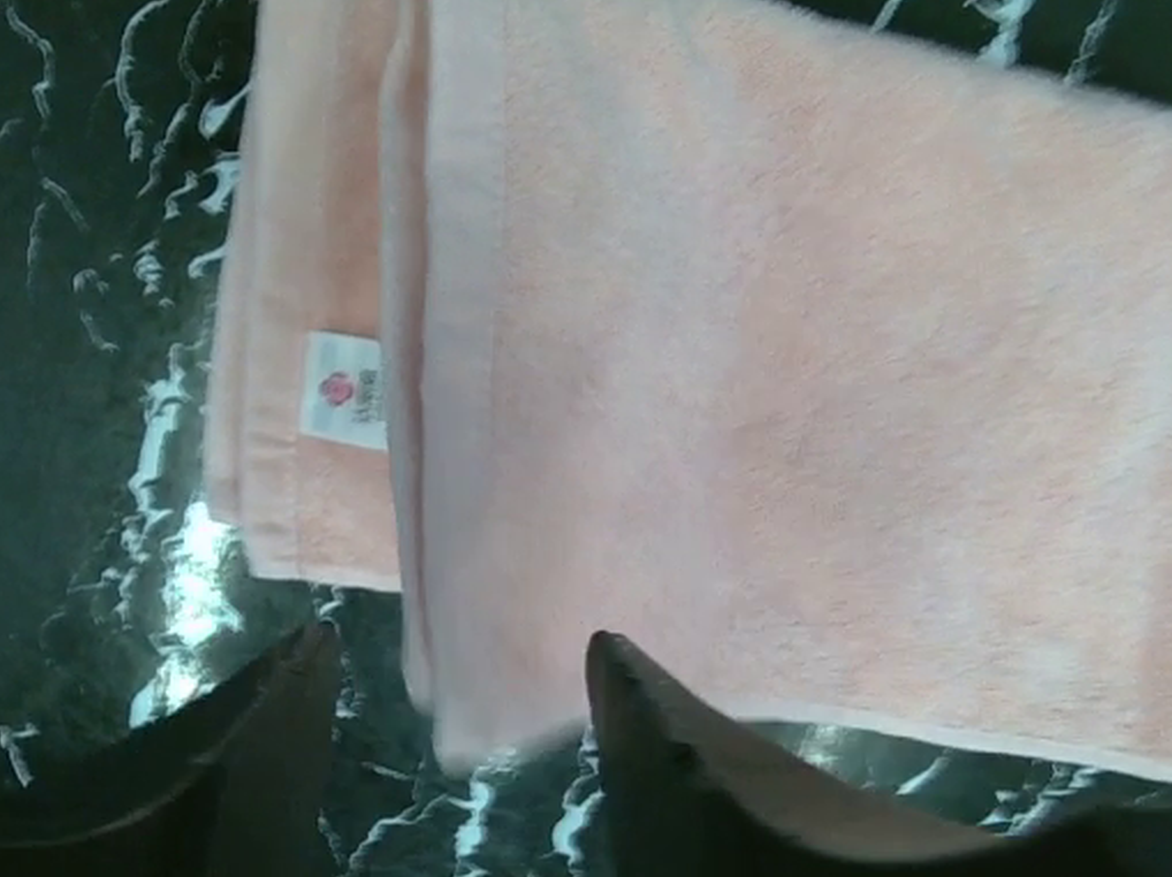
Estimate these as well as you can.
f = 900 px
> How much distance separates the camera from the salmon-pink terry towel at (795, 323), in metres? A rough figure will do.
0.24 metres
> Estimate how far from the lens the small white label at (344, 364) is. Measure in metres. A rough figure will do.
0.25 metres
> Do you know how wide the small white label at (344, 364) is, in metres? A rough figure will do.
0.02 metres
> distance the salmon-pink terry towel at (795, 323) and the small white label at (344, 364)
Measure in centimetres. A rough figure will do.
12 centimetres
